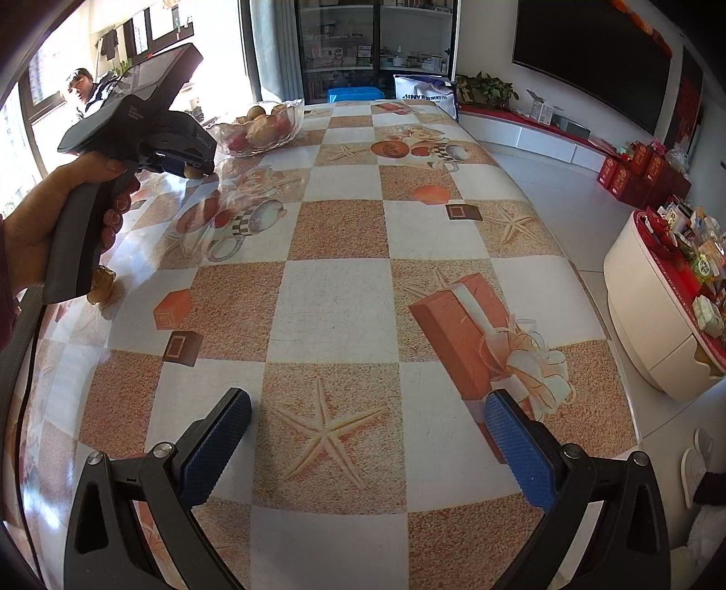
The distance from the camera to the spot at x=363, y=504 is 8.8 centimeters.
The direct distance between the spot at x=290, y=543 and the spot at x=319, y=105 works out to 57.0 centimeters.
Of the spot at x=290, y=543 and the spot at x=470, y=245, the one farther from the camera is the spot at x=470, y=245.
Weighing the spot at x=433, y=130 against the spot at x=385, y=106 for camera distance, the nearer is the spot at x=433, y=130.
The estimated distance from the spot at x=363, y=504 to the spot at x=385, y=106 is 50.6 centimeters.
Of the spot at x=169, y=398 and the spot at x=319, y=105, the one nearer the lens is the spot at x=169, y=398.
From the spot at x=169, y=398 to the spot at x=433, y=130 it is 37.2 centimeters.
